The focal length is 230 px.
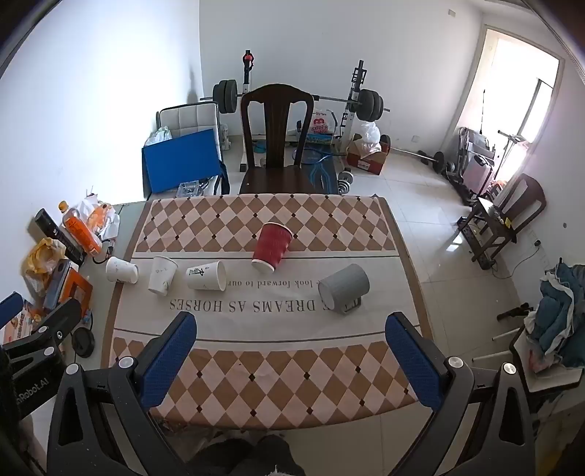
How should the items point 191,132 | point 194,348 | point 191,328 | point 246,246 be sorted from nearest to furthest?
1. point 191,328
2. point 194,348
3. point 246,246
4. point 191,132

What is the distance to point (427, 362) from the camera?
69 mm

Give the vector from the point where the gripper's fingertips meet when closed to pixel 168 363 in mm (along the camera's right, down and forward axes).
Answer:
(-54, 13, -50)

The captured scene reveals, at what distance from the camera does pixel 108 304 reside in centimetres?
48.4

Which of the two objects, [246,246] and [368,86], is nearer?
[246,246]

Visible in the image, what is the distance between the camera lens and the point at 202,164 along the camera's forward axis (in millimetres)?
1187

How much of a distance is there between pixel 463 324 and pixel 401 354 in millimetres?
1759

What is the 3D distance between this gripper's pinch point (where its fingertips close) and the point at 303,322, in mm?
419

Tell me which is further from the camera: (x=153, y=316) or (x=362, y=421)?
(x=362, y=421)

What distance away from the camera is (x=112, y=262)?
1.602 ft

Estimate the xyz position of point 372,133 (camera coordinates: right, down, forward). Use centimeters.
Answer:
(77.5, -109.6, 184.7)

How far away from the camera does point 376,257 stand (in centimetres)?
64.8

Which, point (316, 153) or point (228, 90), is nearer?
point (228, 90)

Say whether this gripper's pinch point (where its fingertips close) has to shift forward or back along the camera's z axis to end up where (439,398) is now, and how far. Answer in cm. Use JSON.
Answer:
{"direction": "back", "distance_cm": 7.3}

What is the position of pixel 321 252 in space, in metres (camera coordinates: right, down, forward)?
(0.089, 0.008, 0.647)

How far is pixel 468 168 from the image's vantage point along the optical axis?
2009 millimetres

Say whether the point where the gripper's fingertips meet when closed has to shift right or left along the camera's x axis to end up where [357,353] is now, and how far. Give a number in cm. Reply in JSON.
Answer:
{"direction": "right", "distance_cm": 16.0}

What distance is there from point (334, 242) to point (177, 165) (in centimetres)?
101.9

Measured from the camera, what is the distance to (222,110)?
5.390ft

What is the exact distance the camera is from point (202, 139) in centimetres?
112.8

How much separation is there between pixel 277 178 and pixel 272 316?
1.041 meters

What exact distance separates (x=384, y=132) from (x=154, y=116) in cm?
241.6

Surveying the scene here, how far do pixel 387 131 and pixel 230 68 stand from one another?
6.289 ft

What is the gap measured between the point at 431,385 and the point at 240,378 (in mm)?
469

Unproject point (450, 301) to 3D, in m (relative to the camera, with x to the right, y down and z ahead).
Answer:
(1.206, 0.396, 1.354)

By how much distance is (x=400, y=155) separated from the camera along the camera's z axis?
251.7cm

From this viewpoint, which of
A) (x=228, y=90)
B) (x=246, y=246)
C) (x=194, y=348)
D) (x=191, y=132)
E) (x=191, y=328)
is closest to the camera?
(x=191, y=328)
